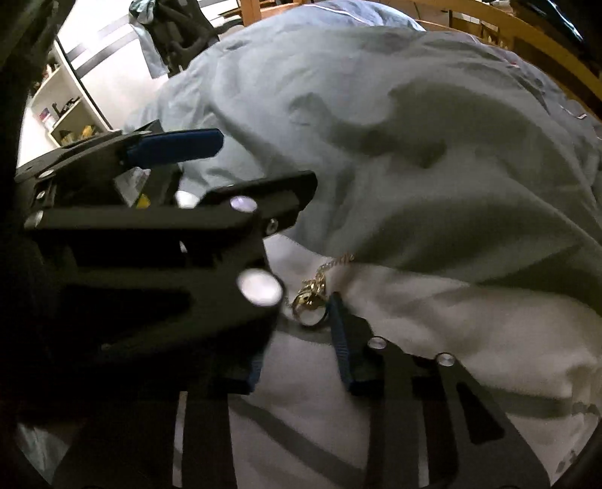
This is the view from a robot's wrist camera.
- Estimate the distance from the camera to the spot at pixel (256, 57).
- 7.2 in.
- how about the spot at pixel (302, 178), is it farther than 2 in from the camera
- Yep.
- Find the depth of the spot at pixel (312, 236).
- 5.6 in.
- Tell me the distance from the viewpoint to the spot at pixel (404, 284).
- 3.9 in.
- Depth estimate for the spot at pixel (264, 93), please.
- 6.4 in.
